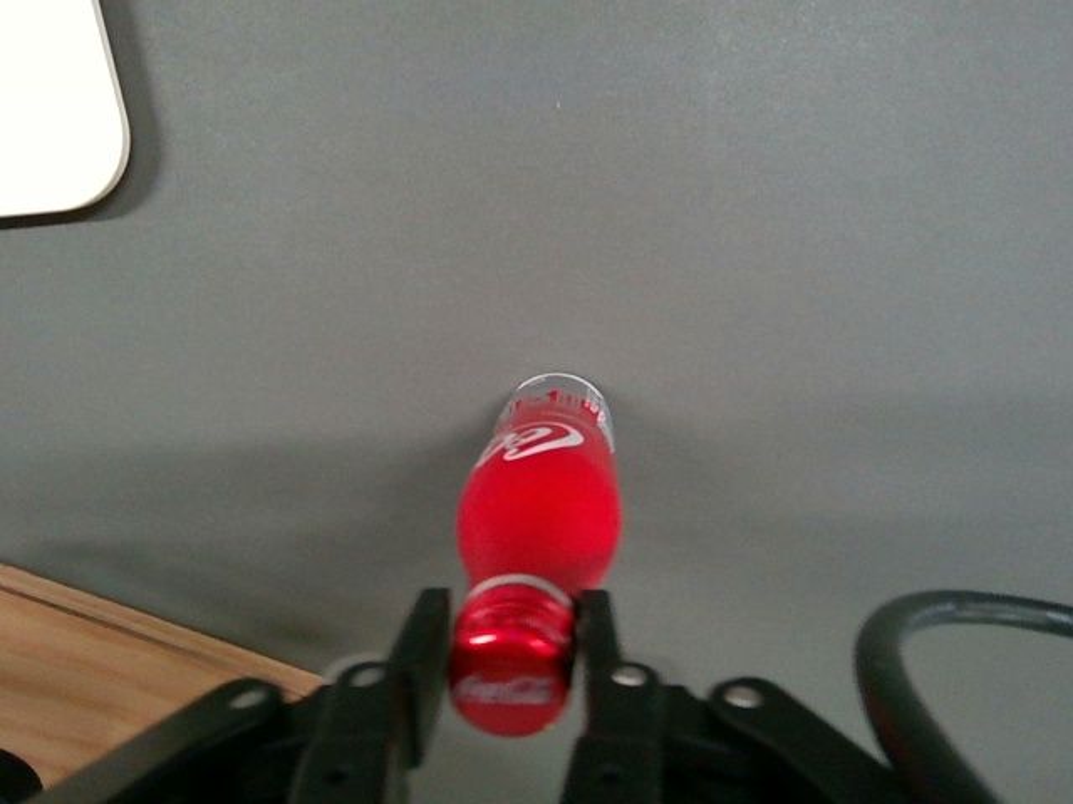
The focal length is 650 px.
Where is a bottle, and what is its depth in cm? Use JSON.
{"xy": [539, 510], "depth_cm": 17.1}
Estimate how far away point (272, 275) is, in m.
0.292
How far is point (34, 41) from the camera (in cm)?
26.4
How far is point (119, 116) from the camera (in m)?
0.273
